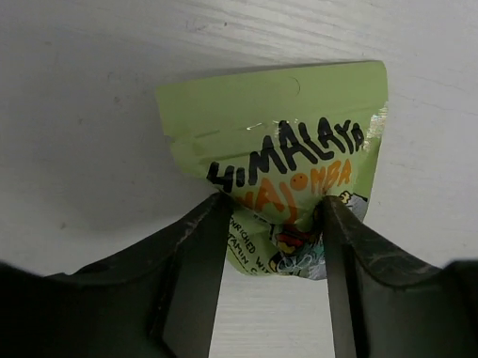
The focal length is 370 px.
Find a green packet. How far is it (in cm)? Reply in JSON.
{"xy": [286, 138], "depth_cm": 13.1}
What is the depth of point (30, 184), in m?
0.13
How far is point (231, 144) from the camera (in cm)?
12.7
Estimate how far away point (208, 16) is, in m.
0.12
